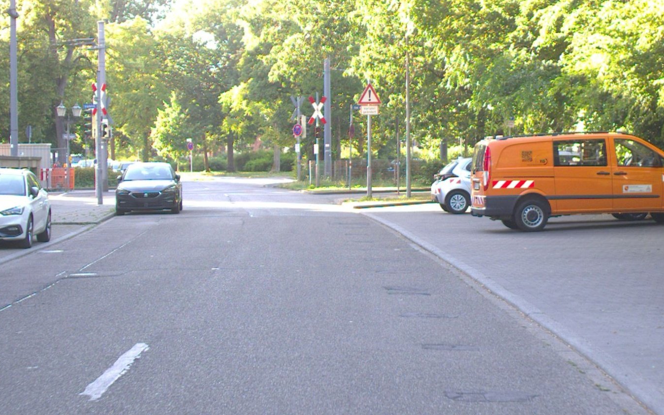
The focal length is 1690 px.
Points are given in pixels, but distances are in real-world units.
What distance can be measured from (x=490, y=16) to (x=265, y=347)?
34128 mm

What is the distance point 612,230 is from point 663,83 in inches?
279

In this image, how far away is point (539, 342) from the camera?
14.2 metres

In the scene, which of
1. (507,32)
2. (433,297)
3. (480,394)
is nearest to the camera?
(480,394)

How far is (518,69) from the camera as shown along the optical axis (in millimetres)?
42159

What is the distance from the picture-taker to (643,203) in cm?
3418

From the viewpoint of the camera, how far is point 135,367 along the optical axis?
488 inches

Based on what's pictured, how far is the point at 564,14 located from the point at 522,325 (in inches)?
949

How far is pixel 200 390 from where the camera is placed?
11.1 meters

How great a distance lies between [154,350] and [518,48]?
3199cm

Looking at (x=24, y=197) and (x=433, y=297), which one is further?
(x=24, y=197)

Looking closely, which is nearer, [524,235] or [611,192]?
[524,235]

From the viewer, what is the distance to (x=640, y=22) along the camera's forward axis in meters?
35.5

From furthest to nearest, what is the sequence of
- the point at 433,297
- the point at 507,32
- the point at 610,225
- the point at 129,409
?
the point at 507,32, the point at 610,225, the point at 433,297, the point at 129,409

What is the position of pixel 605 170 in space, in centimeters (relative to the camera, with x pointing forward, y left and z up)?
(3406, -552, 75)

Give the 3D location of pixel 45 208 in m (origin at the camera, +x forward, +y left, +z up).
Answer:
(30.63, 5.19, -0.02)

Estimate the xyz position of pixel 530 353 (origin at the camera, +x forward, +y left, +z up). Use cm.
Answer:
(1335, -157, -115)

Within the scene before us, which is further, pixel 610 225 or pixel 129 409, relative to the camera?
pixel 610 225

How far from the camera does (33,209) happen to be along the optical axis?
30.3m

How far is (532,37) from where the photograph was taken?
4463 cm

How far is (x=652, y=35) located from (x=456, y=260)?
13956mm

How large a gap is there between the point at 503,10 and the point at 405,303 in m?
29.3

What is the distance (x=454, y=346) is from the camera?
13.9 meters
